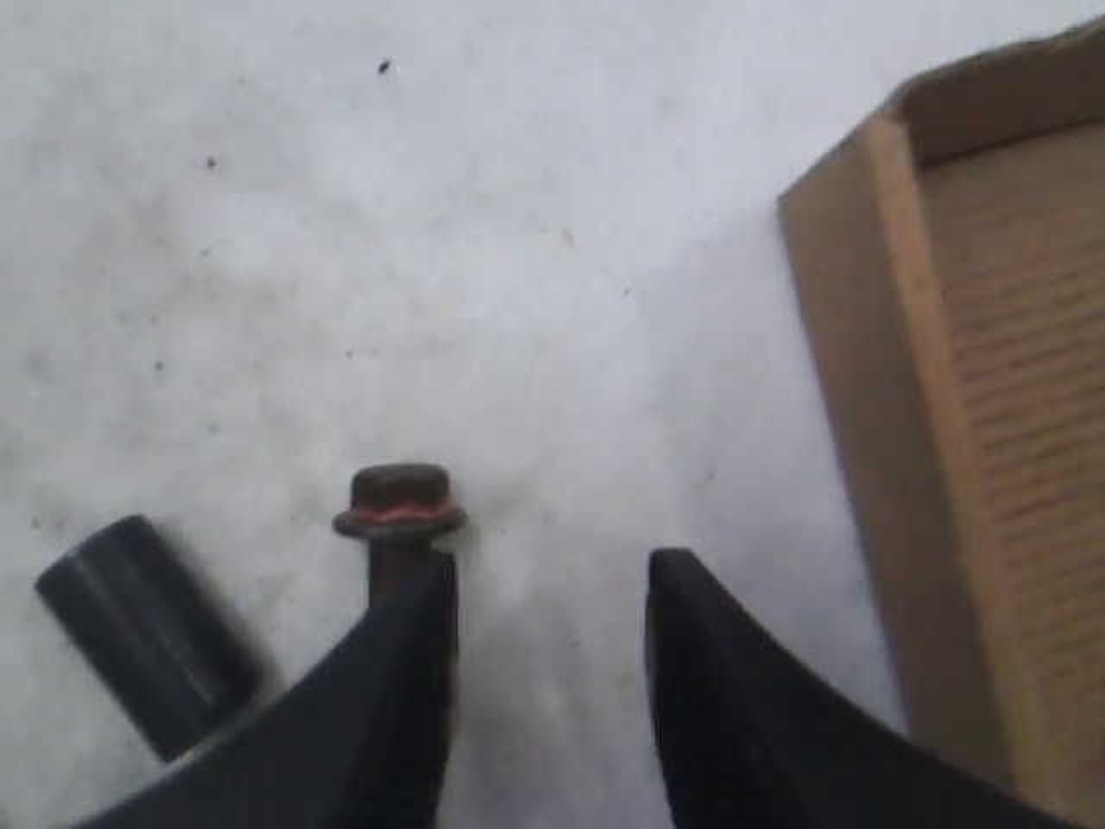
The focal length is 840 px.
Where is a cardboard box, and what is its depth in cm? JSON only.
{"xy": [864, 396], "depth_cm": 13.1}
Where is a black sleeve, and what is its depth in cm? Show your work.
Position in the image: (149, 631)
Endpoints: (84, 542), (220, 725)
Span in pixels = √((220 - 84)² + (725 - 542)²) = 228 px
Real span ≈ 3.4 cm
Depth = focal length × real span / span in pixels = 840 × 3.4 / 228 = 12.5 cm
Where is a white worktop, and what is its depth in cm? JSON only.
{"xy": [434, 208], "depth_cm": 14.7}
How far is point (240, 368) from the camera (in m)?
0.144
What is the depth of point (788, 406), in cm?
15.1
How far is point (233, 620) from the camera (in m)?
0.143
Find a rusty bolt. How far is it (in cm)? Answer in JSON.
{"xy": [401, 503], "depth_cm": 13.0}
